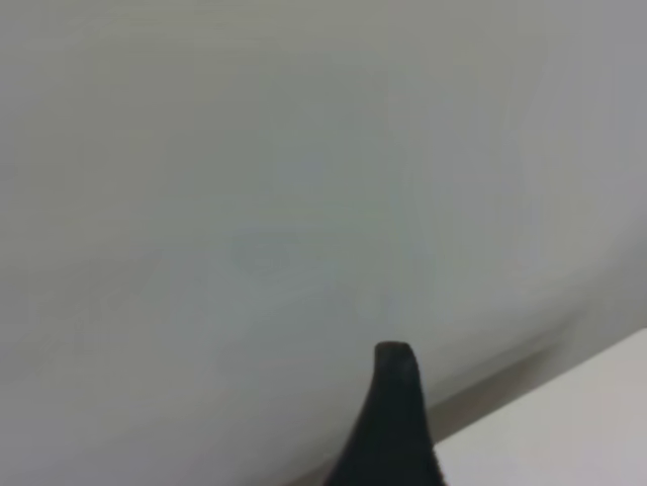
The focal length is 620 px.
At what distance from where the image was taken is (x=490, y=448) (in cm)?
55.2

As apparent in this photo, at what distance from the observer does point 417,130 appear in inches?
13.82

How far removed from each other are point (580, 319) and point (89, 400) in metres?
0.61

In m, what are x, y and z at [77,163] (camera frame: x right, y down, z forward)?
(-0.103, -0.035, 0.253)

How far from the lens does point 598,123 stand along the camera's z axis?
0.47 meters

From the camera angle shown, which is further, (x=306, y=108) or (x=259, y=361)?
(x=259, y=361)

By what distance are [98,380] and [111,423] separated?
0.146 feet

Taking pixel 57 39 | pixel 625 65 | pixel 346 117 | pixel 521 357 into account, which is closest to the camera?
pixel 57 39

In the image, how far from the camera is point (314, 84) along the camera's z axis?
287 mm

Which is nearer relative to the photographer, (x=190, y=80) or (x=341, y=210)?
(x=190, y=80)

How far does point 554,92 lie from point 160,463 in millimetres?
362

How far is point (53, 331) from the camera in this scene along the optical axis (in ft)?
1.01

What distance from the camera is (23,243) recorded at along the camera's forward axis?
269 mm

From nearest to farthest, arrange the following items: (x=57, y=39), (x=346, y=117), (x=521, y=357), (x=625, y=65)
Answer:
1. (x=57, y=39)
2. (x=346, y=117)
3. (x=625, y=65)
4. (x=521, y=357)

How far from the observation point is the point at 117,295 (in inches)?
12.38

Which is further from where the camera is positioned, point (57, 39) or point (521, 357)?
point (521, 357)

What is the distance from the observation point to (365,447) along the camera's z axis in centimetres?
8.7

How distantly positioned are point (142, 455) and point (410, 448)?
36.8 cm

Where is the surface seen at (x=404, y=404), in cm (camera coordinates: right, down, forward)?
(1.2, 2.5, 9.9)

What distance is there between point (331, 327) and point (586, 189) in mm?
262

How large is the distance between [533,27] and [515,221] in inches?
7.30

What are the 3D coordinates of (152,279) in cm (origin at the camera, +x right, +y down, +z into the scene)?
(-9.2, 1.5, 31.9)

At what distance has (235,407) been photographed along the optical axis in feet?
1.45
